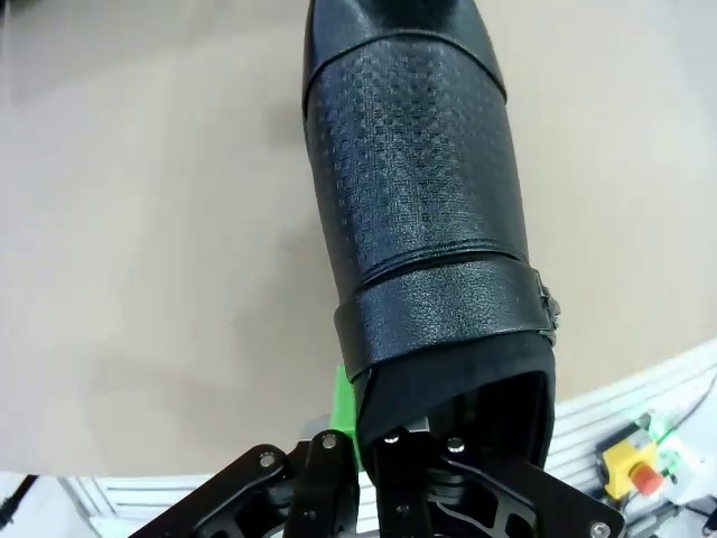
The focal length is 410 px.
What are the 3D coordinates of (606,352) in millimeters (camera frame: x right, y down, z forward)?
(182, 56, 262)

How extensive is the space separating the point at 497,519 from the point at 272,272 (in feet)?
0.559

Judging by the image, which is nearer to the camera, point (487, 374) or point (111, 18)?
point (487, 374)

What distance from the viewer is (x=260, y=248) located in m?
0.215

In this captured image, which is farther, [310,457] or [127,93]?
[127,93]

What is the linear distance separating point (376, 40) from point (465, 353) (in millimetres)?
96

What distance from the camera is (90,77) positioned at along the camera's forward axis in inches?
6.82

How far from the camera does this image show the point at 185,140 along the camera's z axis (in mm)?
193

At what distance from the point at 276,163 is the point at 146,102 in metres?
0.082

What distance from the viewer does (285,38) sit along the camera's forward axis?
0.182 meters

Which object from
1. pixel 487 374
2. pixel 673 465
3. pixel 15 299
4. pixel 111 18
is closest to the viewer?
pixel 487 374

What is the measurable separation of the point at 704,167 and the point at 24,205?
48.1 cm

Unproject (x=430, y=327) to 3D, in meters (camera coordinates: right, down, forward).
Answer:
(0.017, 0.013, 0.100)

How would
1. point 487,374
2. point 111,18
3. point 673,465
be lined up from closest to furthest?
point 487,374, point 111,18, point 673,465

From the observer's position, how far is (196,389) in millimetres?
237

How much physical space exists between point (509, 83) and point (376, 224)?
0.494 ft

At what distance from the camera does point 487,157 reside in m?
0.115

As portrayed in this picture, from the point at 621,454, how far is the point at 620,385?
9.7 centimetres

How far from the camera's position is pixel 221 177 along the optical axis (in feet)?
0.660

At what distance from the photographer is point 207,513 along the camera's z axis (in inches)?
3.24

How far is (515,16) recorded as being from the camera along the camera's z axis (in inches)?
7.36

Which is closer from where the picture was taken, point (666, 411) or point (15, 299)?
point (15, 299)

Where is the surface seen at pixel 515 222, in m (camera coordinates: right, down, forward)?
(0.047, -0.017, 0.118)
